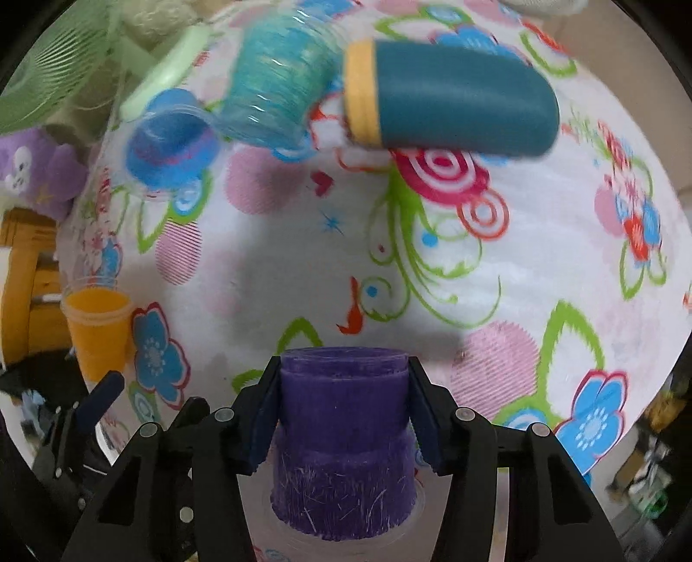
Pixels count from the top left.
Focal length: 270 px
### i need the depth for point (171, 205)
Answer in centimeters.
Looks like 17.7 centimeters.

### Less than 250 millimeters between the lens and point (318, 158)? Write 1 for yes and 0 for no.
1

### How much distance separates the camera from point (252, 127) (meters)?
I'd estimate 0.118 meters.

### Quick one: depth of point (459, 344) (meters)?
Point (459, 344) sits about 0.133 meters away.

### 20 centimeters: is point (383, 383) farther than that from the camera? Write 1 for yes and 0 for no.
0

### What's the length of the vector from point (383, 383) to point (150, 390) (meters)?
That's roughly 0.223 meters.

